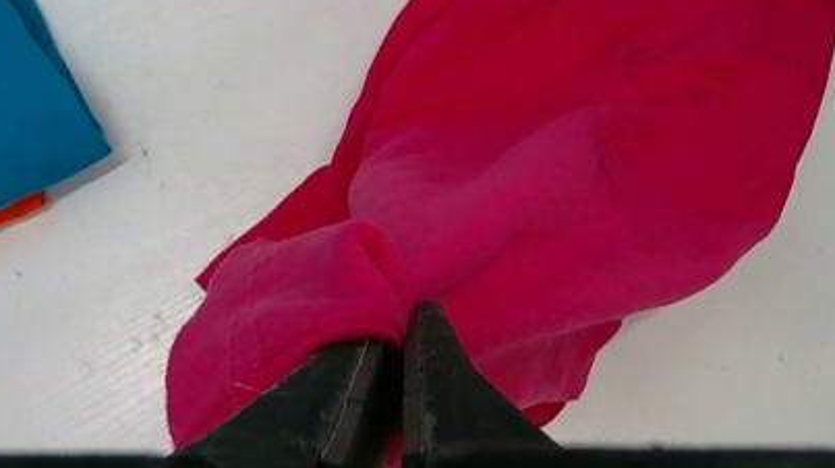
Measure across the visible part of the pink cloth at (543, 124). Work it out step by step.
Physical span ≈ 23.9 cm
Opposite edges: (398, 19), (734, 262)
Span in the image = √((734 − 398)² + (262 − 19)²) = 415 px
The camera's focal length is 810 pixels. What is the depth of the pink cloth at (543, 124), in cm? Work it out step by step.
Distance from the camera = focal length × physical span ÷ span in the image = 810 × 23.9 ÷ 415 = 46.6 cm
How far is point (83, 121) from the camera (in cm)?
42.9
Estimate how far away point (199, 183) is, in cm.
46.3
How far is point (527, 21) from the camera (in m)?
0.48
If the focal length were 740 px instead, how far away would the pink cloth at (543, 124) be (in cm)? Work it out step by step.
Distance from the camera = focal length × physical span ÷ span in the image = 740 × 23.9 ÷ 415 = 42.6 cm
